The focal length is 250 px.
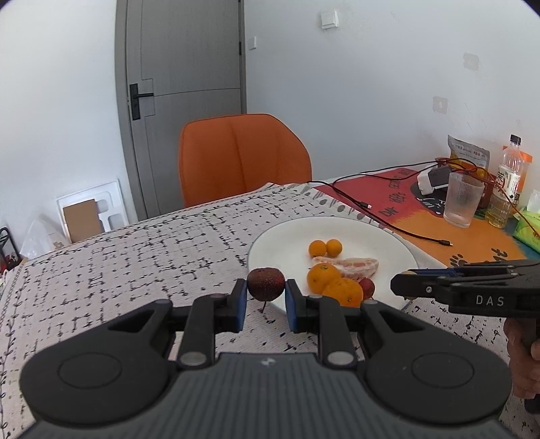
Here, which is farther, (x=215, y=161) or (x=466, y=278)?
(x=215, y=161)

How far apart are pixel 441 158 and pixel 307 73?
79.5cm

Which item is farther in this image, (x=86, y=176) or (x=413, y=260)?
(x=86, y=176)

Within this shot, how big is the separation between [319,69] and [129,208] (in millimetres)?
1409

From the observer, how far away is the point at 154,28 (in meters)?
1.08

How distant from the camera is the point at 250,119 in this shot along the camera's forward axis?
83.2 centimetres

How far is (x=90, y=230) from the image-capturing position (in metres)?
1.33

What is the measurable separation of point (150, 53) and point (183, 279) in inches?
60.75

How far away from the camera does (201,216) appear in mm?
461

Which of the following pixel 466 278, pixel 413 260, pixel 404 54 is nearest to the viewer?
pixel 466 278

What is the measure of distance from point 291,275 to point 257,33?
1.64 metres

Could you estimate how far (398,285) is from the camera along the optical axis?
0.18m

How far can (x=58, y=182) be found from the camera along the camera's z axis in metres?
1.15

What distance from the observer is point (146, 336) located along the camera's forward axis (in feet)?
0.21

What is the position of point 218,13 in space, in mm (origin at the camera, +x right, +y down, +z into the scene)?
(-342, -1452, 1237)

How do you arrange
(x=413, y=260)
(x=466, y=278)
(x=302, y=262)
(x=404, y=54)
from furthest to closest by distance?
(x=404, y=54) > (x=302, y=262) > (x=413, y=260) > (x=466, y=278)

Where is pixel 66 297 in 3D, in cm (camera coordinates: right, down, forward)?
(-28.3, 10.0, 25.7)

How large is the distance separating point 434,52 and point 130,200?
5.859 feet

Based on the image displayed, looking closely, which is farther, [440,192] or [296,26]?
[296,26]

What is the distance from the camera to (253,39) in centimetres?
133.0

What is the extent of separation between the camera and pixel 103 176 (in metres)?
1.32

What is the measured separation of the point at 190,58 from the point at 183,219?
4.633 ft

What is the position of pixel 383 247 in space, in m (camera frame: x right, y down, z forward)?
(0.158, 0.030, 0.319)
